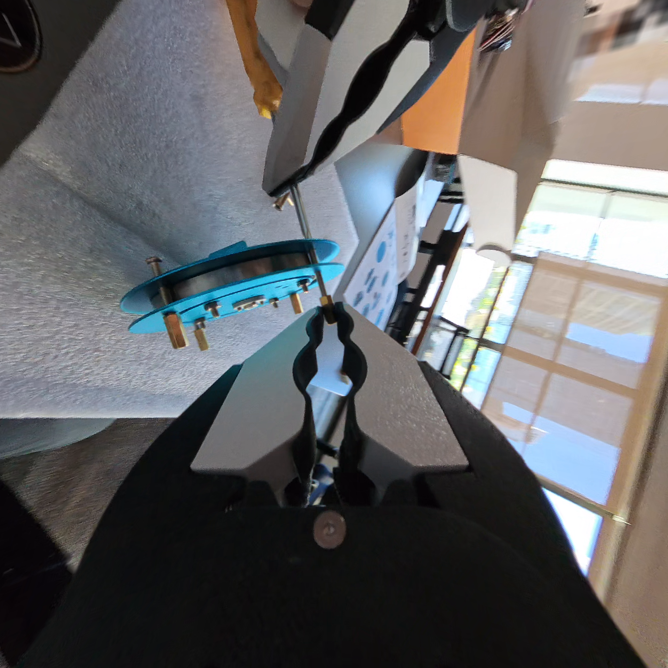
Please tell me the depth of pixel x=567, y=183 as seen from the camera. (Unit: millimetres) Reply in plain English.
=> Seen from the camera, pixel x=567, y=183 lies at a depth of 3737 mm.
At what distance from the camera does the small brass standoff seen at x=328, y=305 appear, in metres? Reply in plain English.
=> Along the camera's viewing axis, the small brass standoff seen at x=328, y=305 is 0.140 m out.
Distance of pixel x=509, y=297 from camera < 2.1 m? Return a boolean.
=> false
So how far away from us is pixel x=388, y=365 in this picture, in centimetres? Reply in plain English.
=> Along the camera's viewing axis, pixel x=388, y=365 is 9.5 cm out.
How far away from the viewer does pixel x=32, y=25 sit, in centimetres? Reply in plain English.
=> The distance from the camera to pixel x=32, y=25 is 10.0 cm.
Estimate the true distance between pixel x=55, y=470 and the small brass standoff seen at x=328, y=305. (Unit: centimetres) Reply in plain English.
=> Pixel x=55, y=470 and the small brass standoff seen at x=328, y=305 are 118.9 cm apart.
